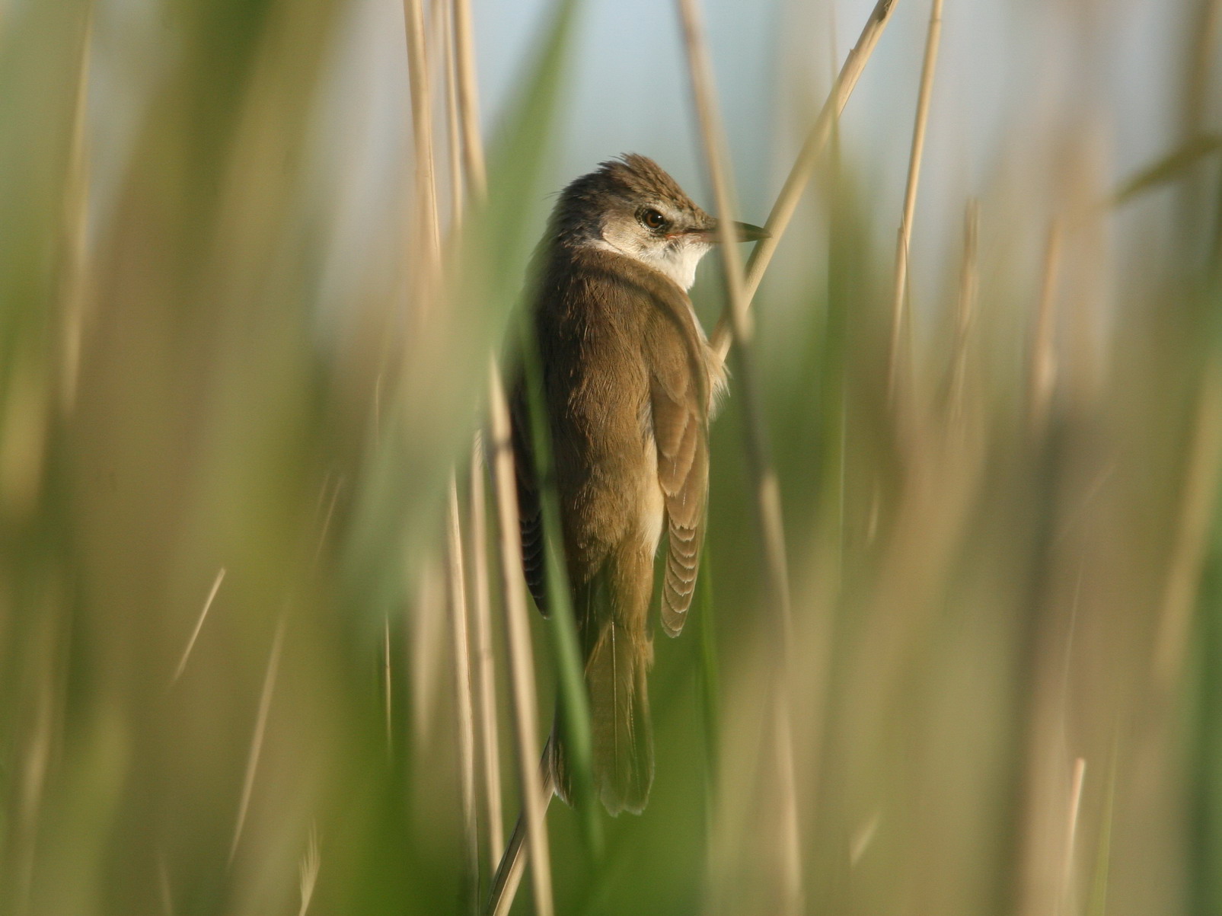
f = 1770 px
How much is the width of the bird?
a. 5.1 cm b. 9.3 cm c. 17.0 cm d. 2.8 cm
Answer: a
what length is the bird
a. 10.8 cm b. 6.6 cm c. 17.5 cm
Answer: c
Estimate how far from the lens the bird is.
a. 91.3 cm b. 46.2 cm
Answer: b
